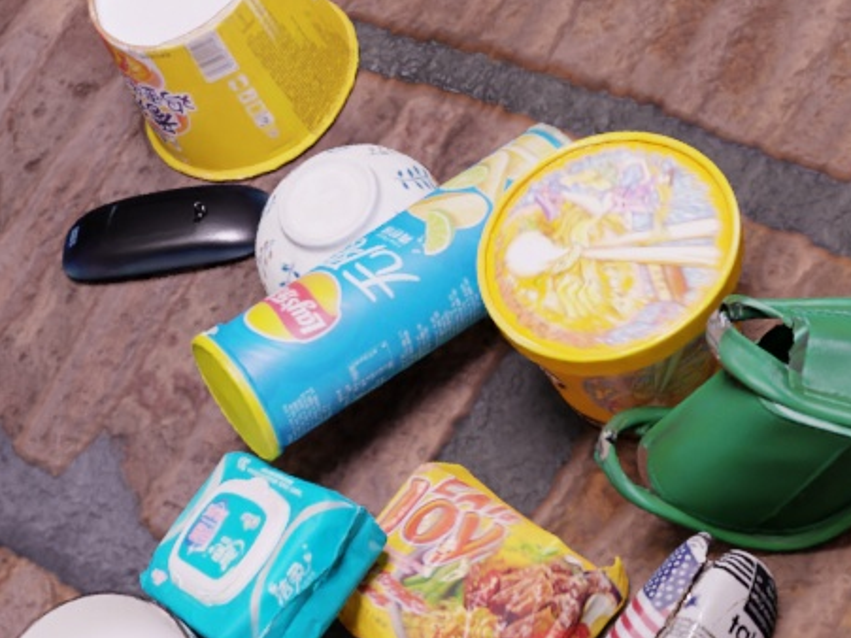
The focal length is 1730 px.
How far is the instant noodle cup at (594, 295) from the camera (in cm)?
82.1
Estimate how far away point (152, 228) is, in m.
0.995
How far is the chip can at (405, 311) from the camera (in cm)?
86.8
